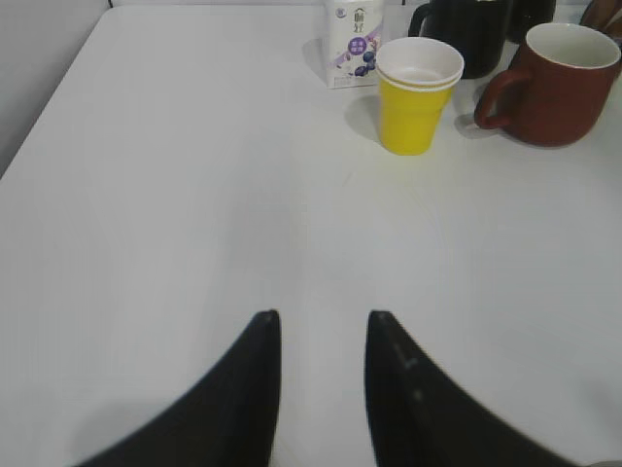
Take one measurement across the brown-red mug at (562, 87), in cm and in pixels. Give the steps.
Actual span: about 8.6 cm
Opposite edges: (514, 58), (600, 111)
Span in pixels = sqrt((600 - 514)^2 + (111 - 58)^2) = 101 px
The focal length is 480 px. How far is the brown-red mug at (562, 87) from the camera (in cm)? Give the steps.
Depth = focal length * actual span / span in pixels = 480 * 8.6 / 101 = 40.9 cm
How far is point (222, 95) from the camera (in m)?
0.505
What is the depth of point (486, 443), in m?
0.066
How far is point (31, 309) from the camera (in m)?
0.330
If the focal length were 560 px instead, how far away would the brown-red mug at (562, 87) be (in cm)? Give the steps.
Depth = focal length * actual span / span in pixels = 560 * 8.6 / 101 = 47.7 cm
